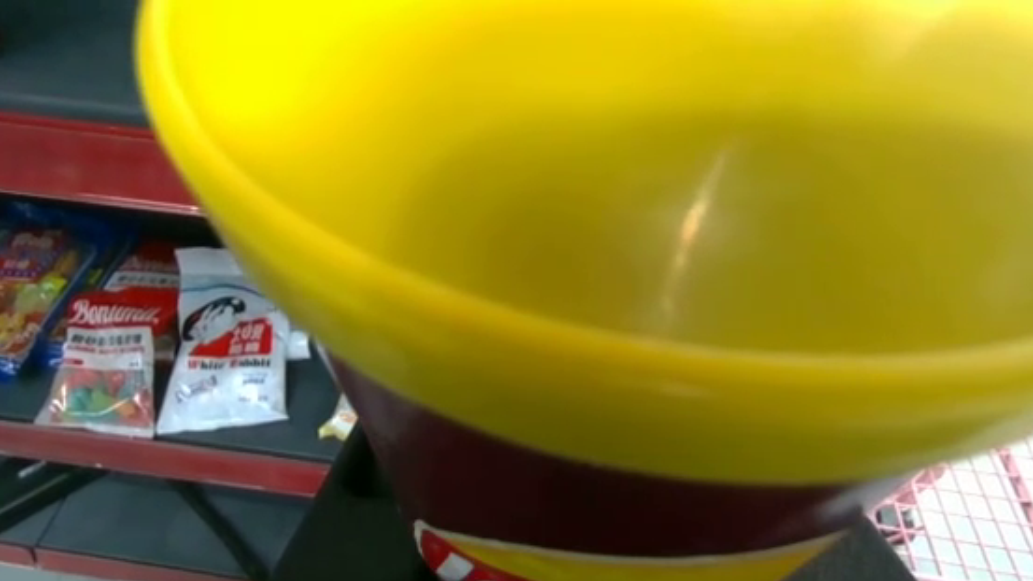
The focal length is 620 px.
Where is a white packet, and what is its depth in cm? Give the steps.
Pixel: (226, 391)
Endpoints: (180, 341), (286, 344)
Size in pixels = √((286 − 180)² + (344 − 341)²) = 106 px
True size ≈ 11.6 cm
Distance from the camera = focal length × true size / size in pixels = 620 × 11.6 / 106 = 67.8 cm
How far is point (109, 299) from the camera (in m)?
0.704
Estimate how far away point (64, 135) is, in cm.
30.0
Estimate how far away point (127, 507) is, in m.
1.013
